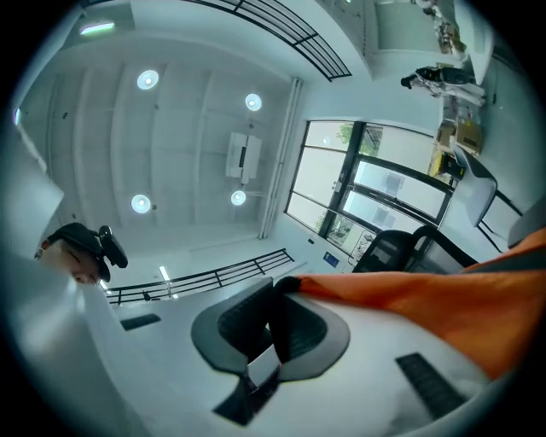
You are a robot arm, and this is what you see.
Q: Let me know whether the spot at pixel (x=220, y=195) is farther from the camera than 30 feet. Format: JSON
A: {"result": false}
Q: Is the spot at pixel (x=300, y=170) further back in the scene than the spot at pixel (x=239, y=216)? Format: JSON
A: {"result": false}
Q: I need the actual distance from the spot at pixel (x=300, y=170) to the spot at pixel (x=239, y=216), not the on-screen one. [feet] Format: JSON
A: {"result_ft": 10.9}
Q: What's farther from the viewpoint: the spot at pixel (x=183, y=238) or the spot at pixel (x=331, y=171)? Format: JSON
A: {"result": "spot at pixel (x=183, y=238)"}
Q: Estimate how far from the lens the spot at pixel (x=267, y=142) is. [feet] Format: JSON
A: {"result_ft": 15.9}
